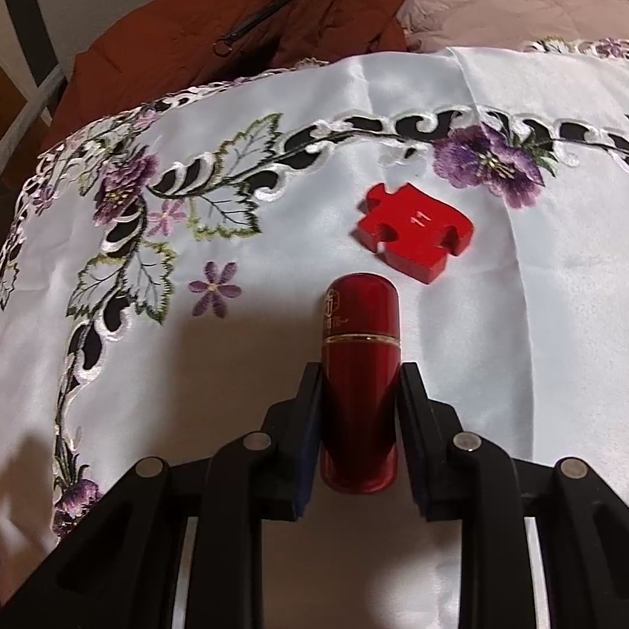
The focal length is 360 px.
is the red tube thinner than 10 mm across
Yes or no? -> No.
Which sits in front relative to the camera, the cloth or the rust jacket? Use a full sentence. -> Between the rust jacket and the cloth, the nearer to the camera turns out to be the cloth.
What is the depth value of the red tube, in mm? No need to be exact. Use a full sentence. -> The red tube is at a depth of 106 mm.
